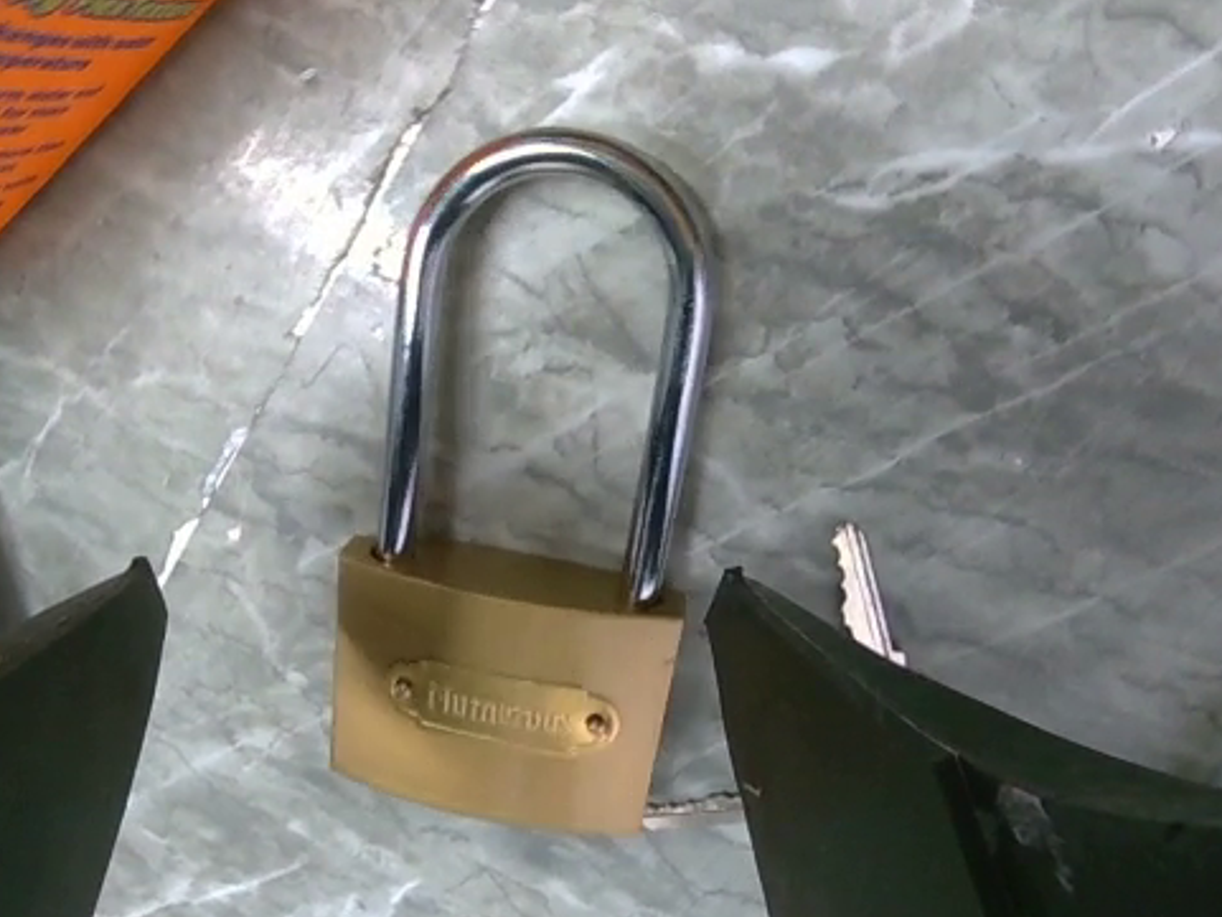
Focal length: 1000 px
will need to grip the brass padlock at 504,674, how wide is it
Around 4.7 cm, I'd say.
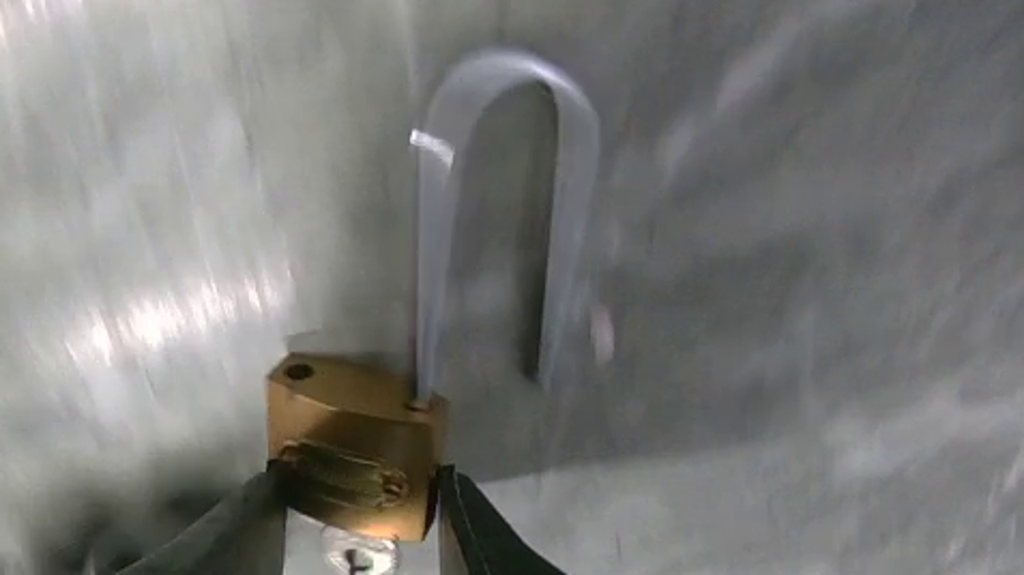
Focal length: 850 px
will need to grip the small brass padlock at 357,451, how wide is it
Around 2.9 cm, I'd say.
